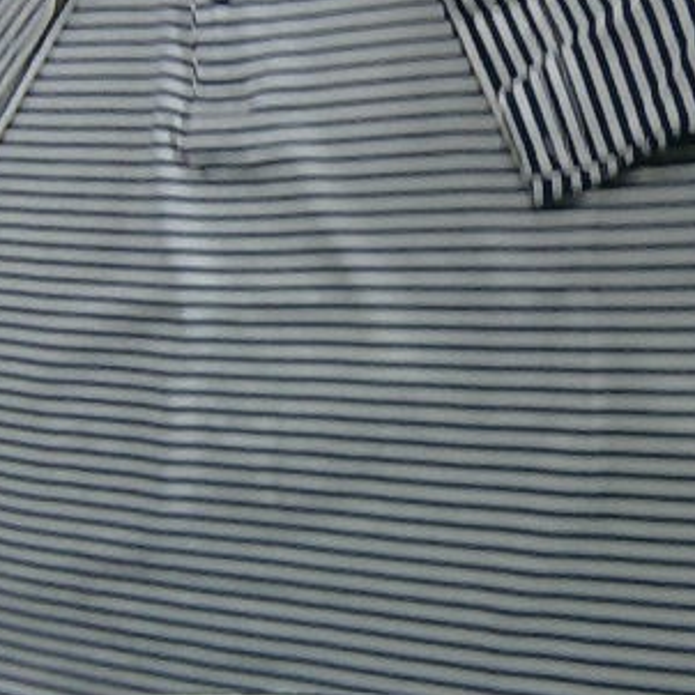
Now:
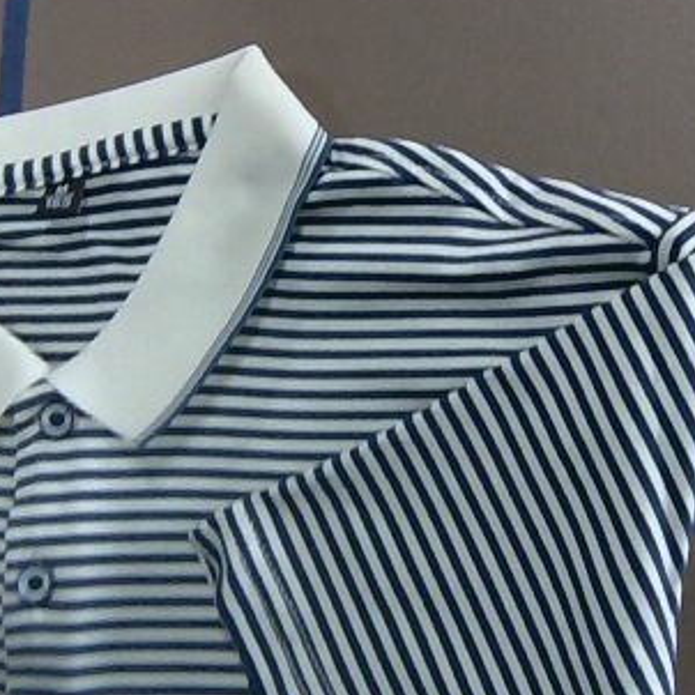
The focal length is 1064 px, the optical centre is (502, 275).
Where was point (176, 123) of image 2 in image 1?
out of view
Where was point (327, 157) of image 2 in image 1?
out of view
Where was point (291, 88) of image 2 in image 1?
out of view
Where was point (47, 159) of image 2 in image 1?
out of view
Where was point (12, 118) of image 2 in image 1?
out of view
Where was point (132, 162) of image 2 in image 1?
out of view
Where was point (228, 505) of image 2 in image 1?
out of view
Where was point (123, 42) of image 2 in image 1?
out of view
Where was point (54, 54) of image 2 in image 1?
out of view
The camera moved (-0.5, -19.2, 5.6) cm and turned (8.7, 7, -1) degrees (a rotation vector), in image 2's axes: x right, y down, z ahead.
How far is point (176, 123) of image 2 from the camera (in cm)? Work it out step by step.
In image 1: out of view, so can't triangulate
Estimated depth ~ 34.8 cm
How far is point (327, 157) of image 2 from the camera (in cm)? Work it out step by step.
In image 1: out of view, so can't triangulate
Estimated depth ~ 33.7 cm
